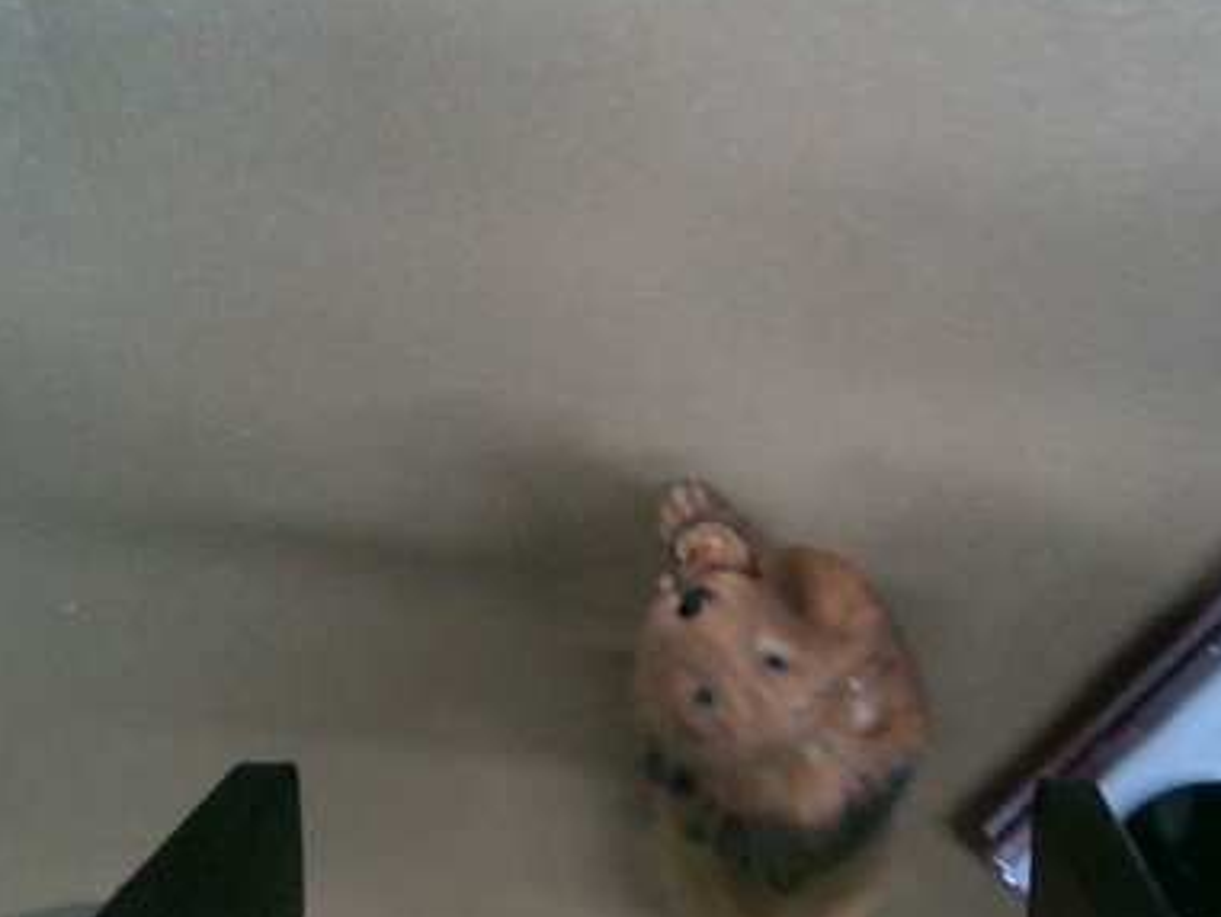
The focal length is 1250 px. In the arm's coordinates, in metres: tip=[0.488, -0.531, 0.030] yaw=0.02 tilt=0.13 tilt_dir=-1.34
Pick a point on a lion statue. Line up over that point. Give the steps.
Lion statue: pixel (770, 793)
Going straight down, the gripper lands at: (669, 852)
Error right in the image ≈ 0.014 m
Error up in the image ≈ 0.012 m
Image right, in the arm's axes = (cos(yaw), sin(yaw)) = (cos(0.02), sin(0.02)) = (1.000, 0.020)
Image up, in the arm's axes = (-sin(yaw), cos(yaw)) = (-0.020, 1.000)
Move = error right × image right + error up × image up = 0.014 × (1.000, 0.020) + 0.012 × (-0.020, 1.000) = (0.014, 0.012) m
New position = tip + move = (0.488, -0.531) + (0.014, 0.012) = (0.502, -0.519) m
Distance to move = √(0.014² + 0.012²) = 0.018 m
Lined up before moving (within 0.02 m)? 0.018 < 0.02, so yes
